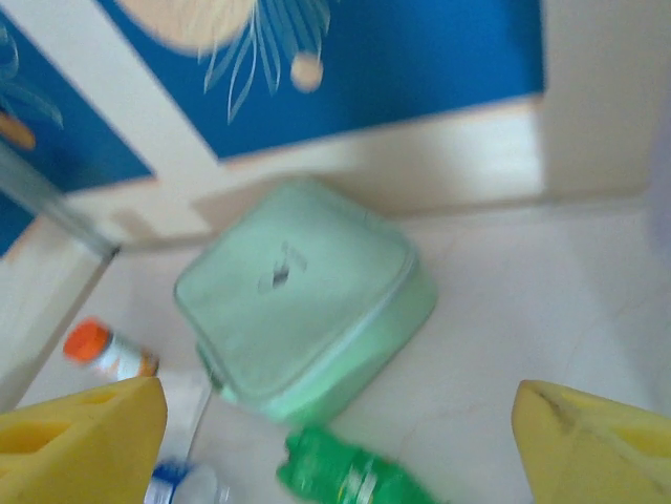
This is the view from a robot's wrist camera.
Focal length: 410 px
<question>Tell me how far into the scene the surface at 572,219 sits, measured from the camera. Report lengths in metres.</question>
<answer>0.447 metres.</answer>
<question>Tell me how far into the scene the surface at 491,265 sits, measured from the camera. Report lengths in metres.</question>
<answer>0.454 metres.</answer>
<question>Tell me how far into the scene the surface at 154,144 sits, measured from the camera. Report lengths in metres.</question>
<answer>0.583 metres.</answer>
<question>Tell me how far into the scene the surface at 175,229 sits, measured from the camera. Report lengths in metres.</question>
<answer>0.748 metres.</answer>
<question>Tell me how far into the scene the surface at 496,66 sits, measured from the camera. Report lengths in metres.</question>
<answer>0.384 metres.</answer>
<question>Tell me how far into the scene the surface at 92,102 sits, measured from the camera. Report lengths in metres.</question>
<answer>0.544 metres.</answer>
